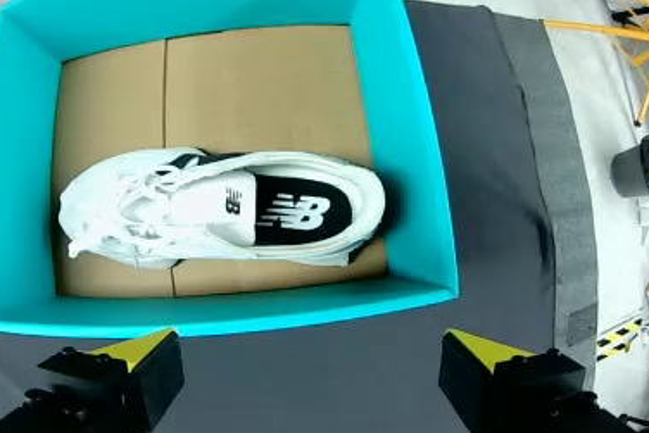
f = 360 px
### Horizontally in the photo, is the path from the black insole to the shoe to the right or to the left?
left

### To get the tongue to the horizontal middle of the wrist-camera image, which way does it need to be moved sideways?
right

### Does the width of the shoe exceed 3.6 centimeters? Reply YES or NO.
YES

